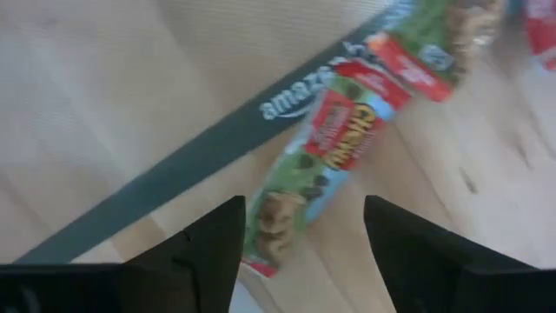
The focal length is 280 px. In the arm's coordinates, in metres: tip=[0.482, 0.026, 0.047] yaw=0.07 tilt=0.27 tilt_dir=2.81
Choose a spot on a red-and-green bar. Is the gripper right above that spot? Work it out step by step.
Red-and-green bar: at (334, 143)
Going straight down, the gripper lands at: (316, 180)
Gap right in the image ≈ 0.008 m
Gap up in the image ≈ 0.018 m
Image right, in the arm's axes = (cos(yaw), sin(yaw)) = (cos(0.07), sin(0.07)) = (0.998, 0.070)
Image up, in the arm's axes = (-sin(yaw), cos(yaw)) = (-0.070, 0.998)
Move = gap right × image right + gap up × image up = 0.008 × (0.998, 0.070) + 0.018 × (-0.070, 0.998) = (0.007, 0.019) m
New position = tip + move = (0.482, 0.026) + (0.007, 0.019) = (0.489, 0.045) m
Distance to move = √(0.007² + 0.019²) = 0.02025 m
Lined up (within 0.02 m)? 0.02025 ≥ 0.02, so no
